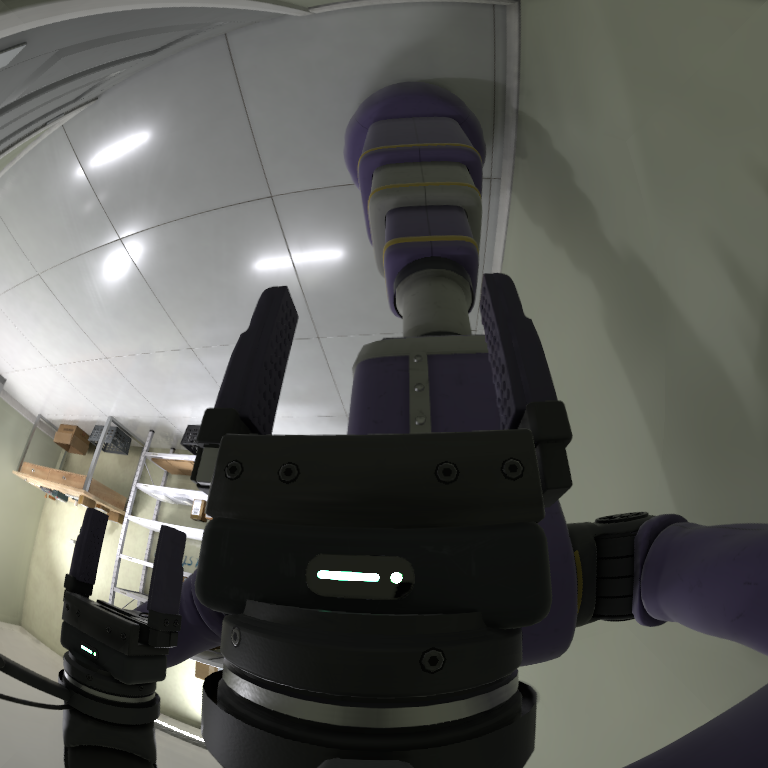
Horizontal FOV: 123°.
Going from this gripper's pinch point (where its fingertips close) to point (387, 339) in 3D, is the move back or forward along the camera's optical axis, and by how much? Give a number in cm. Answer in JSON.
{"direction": "forward", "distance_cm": 26.3}

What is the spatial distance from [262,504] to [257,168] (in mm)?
1347

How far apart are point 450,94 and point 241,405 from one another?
3.521 ft

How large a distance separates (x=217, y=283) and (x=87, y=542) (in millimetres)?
1567

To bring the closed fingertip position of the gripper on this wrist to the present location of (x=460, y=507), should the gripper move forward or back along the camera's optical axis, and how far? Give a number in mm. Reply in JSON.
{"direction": "back", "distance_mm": 64}

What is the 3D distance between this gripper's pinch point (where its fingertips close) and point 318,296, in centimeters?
153.6

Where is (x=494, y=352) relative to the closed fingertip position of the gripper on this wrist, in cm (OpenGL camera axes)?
(3.3, -2.3, 2.2)

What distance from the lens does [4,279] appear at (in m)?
1.30

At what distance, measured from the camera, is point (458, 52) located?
0.73 metres

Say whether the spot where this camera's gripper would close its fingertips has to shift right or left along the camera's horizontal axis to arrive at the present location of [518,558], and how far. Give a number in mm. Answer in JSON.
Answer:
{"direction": "right", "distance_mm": 23}

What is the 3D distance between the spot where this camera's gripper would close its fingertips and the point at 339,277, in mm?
1447

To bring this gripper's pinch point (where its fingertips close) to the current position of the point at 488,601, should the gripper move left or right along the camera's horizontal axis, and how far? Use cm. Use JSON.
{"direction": "right", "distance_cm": 1.7}

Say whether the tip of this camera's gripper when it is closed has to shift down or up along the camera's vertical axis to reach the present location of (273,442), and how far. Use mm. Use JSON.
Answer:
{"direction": "down", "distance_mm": 45}

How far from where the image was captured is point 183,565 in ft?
8.20

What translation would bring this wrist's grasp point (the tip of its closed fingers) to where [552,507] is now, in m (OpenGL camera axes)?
(0.131, -0.129, -0.120)

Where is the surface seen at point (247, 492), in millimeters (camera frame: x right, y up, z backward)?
(-28, -22, -68)

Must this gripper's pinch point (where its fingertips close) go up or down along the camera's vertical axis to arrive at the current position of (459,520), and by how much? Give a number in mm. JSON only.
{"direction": "down", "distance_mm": 57}

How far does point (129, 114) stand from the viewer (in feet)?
2.61

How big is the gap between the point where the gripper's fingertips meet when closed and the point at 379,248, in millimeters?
548

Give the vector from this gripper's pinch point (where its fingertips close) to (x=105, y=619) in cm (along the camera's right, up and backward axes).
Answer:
(-16.1, -16.9, -0.4)
